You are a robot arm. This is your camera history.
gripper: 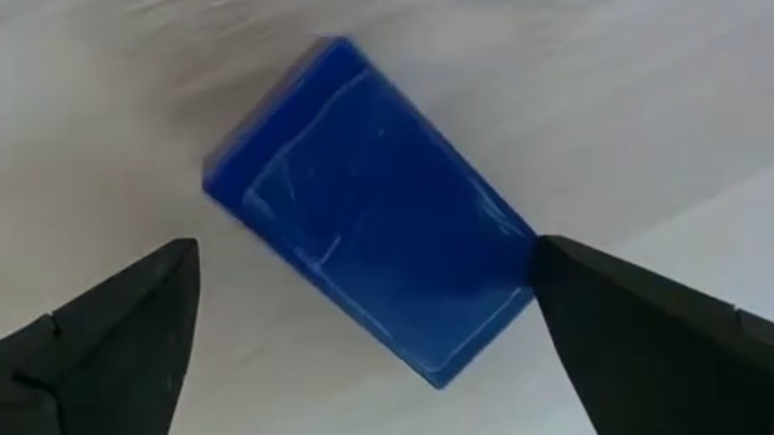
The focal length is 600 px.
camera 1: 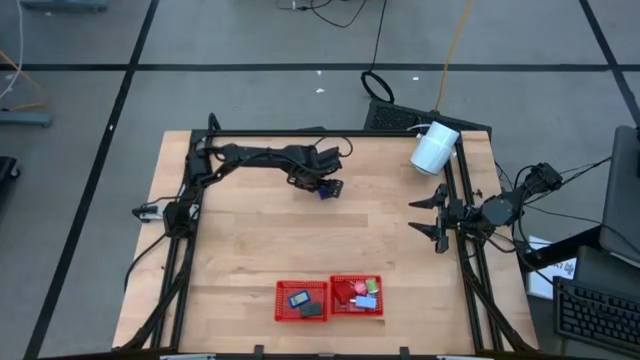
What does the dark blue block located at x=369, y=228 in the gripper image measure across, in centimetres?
3.2 cm.
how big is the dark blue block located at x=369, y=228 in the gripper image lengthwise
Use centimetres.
5.9 cm.
